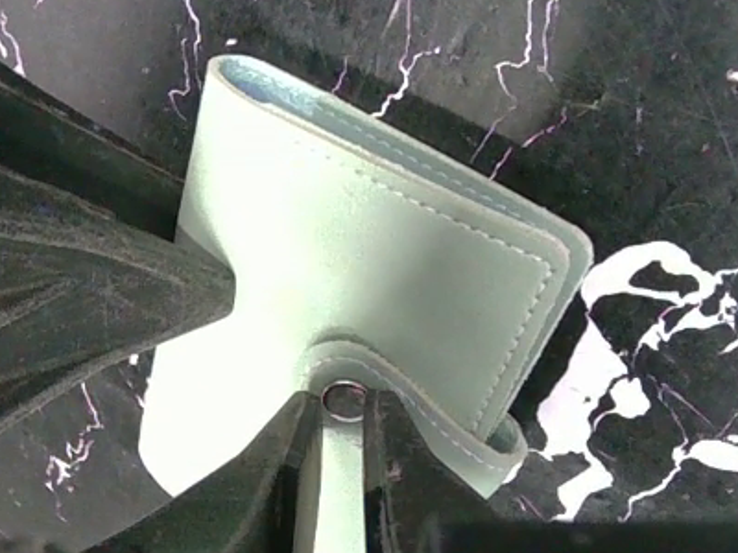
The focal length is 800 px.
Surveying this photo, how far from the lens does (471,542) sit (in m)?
0.033

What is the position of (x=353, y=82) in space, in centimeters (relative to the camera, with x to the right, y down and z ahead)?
(-0.3, -3.5, 14.8)

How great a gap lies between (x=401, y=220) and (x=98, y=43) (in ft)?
0.270

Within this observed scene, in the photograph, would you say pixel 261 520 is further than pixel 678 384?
No

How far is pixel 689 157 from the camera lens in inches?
4.98

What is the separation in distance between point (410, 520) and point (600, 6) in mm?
85

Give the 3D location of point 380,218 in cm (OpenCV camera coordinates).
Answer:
(0.2, -1.0, 13.7)

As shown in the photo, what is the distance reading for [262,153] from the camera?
0.143 meters

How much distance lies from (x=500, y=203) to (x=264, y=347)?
0.186 feet

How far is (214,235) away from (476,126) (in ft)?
0.177

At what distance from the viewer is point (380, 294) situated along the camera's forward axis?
5.62 inches

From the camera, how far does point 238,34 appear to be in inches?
6.11

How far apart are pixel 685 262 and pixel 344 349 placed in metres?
0.062

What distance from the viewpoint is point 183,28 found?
0.161 metres

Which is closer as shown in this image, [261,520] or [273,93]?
[261,520]

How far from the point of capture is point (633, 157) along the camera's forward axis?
0.428ft

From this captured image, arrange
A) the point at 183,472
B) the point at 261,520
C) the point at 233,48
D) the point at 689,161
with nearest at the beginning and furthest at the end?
the point at 261,520 < the point at 689,161 < the point at 233,48 < the point at 183,472

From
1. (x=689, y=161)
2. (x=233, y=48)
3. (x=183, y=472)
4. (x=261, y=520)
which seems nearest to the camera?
(x=261, y=520)

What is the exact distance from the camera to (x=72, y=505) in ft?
0.810

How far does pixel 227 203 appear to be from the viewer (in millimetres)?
151

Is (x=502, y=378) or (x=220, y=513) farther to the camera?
(x=502, y=378)

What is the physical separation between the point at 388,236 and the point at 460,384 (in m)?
0.030

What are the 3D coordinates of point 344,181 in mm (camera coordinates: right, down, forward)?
(-4, -16, 138)
